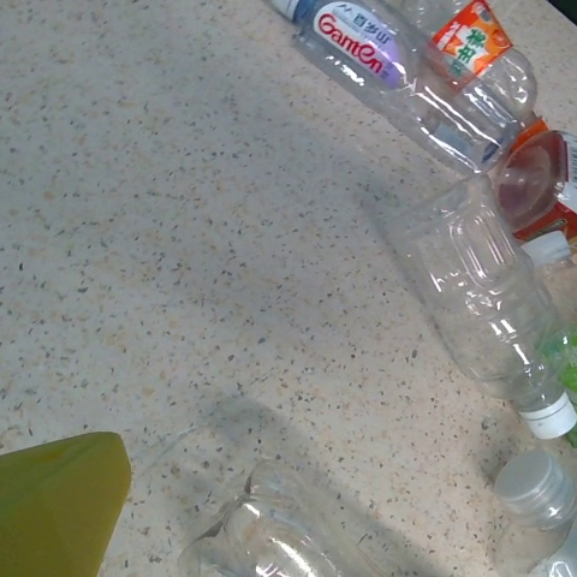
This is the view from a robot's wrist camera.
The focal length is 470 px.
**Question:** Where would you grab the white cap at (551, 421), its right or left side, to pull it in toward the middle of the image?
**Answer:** left

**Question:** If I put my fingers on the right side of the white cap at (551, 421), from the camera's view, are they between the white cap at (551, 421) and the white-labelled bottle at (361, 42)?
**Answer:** no

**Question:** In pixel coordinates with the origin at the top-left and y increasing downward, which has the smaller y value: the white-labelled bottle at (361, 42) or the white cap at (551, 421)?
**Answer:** the white-labelled bottle

